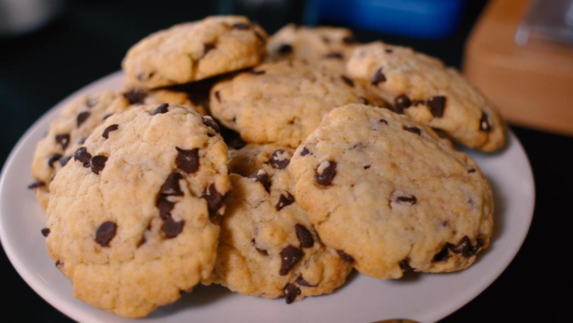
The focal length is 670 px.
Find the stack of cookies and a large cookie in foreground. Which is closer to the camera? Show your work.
Stack of cookies: at (264, 168), depth ≈ 26.7 cm
Large cookie in foreground: at (139, 208), depth ≈ 23.6 cm
Comparison: 23.6 < 26.7
Closer: large cookie in foreground
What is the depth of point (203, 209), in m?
0.234
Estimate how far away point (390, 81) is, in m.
0.293
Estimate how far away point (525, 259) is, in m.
0.329
